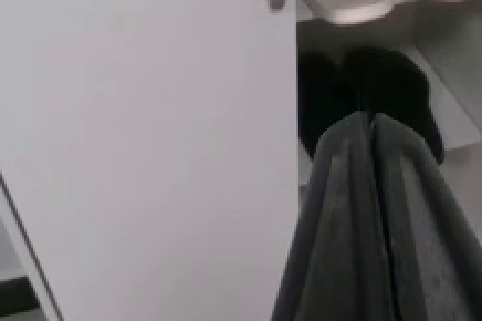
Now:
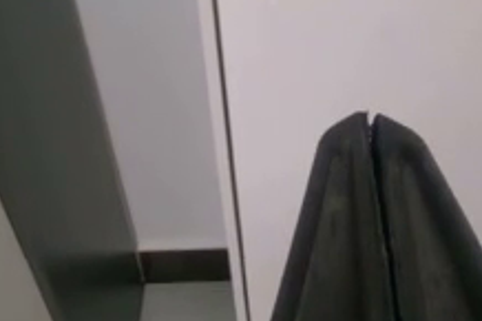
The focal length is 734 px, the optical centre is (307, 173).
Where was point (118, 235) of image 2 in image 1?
out of view
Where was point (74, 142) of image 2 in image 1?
out of view
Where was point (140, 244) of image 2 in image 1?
out of view
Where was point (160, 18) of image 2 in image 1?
out of view
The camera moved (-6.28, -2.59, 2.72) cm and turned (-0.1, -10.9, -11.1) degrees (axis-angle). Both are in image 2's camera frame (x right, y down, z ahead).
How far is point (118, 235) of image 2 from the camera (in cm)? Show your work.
In image 1: out of view, so can't triangulate
Depth by eye: about 95.8 cm
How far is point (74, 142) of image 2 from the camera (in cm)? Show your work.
In image 1: out of view, so can't triangulate
Depth by eye: about 75.9 cm
